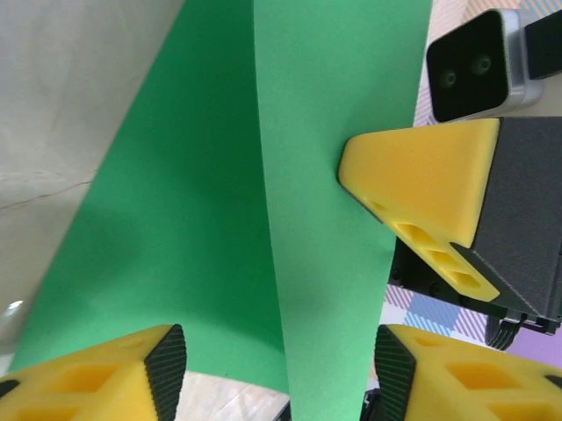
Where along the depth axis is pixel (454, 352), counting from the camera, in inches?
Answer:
approx. 2.8 inches
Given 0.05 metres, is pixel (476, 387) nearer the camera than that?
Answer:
no
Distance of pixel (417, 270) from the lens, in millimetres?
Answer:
approx. 161 millimetres
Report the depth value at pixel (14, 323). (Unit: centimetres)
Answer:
approx. 8.6 centimetres
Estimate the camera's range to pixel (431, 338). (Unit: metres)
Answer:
approx. 0.078 metres
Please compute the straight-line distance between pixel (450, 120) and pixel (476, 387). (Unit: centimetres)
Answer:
approx. 13.9 centimetres
